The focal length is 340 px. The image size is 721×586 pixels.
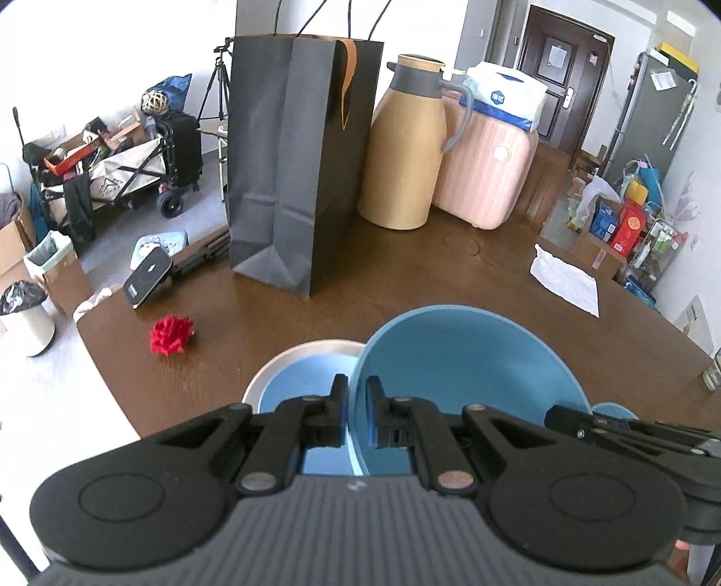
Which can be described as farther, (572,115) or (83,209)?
(572,115)

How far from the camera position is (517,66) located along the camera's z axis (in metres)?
3.49

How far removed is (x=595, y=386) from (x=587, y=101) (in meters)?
4.87

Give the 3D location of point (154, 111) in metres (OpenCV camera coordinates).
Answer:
(-1.368, -1.264, 1.686)

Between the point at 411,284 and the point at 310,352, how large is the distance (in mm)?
218

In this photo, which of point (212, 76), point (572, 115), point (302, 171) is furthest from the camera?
point (572, 115)

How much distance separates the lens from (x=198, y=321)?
0.42 meters

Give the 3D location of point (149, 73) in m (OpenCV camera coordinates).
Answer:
(-1.479, -1.601, 1.618)

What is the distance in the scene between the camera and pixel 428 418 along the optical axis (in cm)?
8.7

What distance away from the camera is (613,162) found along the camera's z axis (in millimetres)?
2199

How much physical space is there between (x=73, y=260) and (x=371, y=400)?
172.8 cm

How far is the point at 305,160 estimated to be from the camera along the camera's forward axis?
33.6 cm

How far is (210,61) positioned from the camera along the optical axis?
192.9 centimetres

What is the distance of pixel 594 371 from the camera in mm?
437

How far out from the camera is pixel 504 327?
19.7 centimetres

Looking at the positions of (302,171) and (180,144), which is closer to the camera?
(302,171)

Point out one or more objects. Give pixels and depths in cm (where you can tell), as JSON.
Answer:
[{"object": "brown table", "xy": [406, 271], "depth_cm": 54.8}, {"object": "black paper bag", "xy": [298, 171], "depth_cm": 35.0}, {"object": "large blue bowl", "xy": [464, 361], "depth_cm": 20.8}, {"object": "blue plate", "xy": [298, 392]}, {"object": "white plate", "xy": [309, 350], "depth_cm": 38.0}, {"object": "red pompom", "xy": [171, 341], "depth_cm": 36.0}]

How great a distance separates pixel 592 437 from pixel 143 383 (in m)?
0.44
